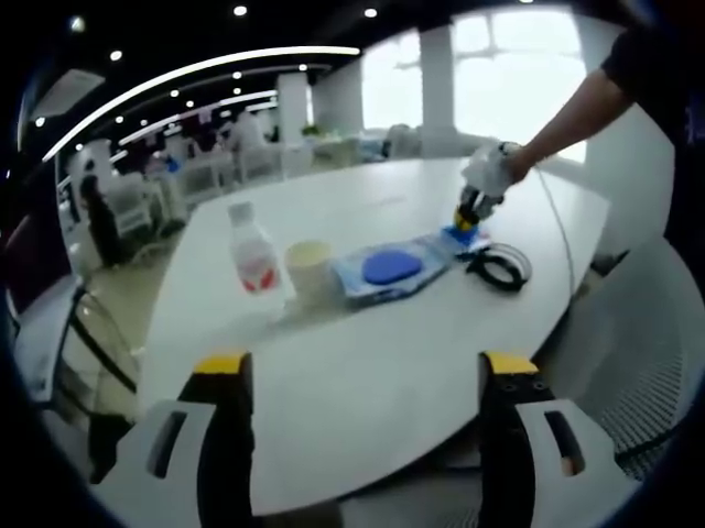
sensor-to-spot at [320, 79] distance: 4722 mm
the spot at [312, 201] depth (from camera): 753 mm
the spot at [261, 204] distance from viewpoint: 787 mm
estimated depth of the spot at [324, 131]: 3405 mm
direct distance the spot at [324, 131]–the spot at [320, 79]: 2926 mm
